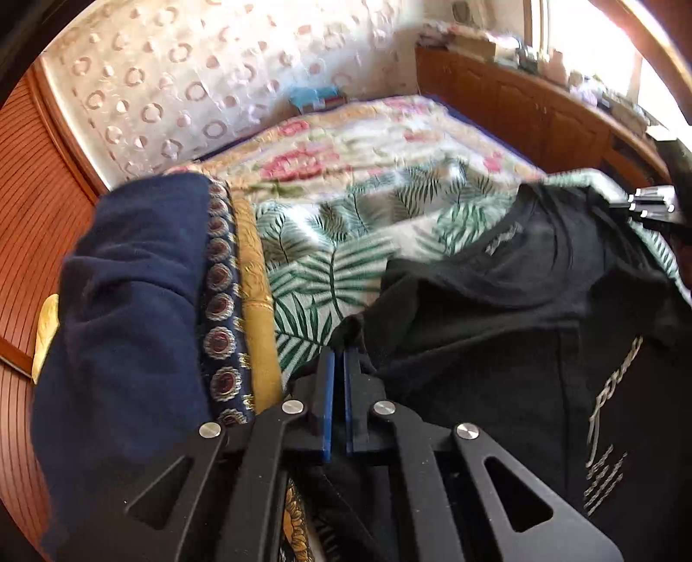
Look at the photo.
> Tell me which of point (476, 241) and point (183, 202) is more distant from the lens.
Point (476, 241) is further away.
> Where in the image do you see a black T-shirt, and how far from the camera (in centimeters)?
(497, 320), 14.9 cm
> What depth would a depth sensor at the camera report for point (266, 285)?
Roughly 15.6 cm from the viewpoint.
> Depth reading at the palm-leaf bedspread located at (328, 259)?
Roughly 20.6 cm from the viewpoint.
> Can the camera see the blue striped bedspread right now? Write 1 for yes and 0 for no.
0
